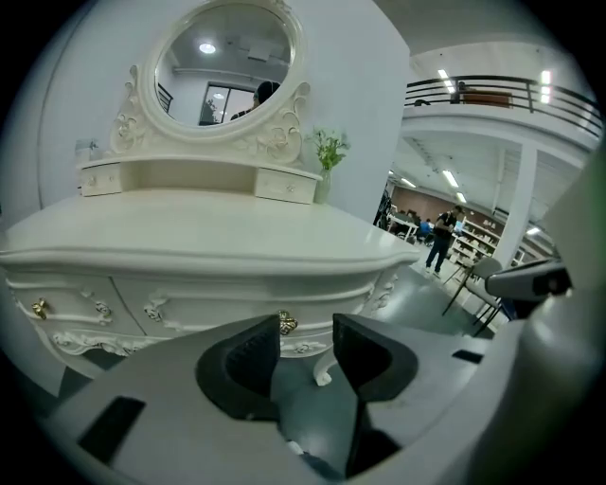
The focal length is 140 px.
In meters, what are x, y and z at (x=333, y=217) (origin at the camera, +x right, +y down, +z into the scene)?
(0.069, -0.063, 0.337)

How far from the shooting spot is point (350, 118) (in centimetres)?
46.8

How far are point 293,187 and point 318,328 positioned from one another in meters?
0.336

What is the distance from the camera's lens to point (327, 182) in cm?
48.1

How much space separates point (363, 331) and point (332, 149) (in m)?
0.489

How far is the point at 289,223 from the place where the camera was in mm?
219

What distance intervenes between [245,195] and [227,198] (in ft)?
0.246

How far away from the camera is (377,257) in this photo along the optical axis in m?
0.174

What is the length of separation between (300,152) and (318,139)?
77 millimetres

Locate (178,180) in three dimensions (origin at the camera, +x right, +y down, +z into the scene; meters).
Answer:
(-0.348, -0.173, 0.294)

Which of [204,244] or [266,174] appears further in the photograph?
[266,174]

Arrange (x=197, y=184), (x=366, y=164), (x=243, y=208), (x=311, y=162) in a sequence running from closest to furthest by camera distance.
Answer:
(x=243, y=208) → (x=197, y=184) → (x=311, y=162) → (x=366, y=164)

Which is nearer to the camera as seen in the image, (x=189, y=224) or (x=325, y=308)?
(x=189, y=224)

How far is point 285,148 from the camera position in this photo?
0.415 meters

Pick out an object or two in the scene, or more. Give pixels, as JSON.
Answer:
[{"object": "drawer", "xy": [227, 306]}]

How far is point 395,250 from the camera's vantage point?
21.4cm

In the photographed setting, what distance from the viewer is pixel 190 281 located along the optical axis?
9.7 centimetres

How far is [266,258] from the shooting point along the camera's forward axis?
11.8 cm
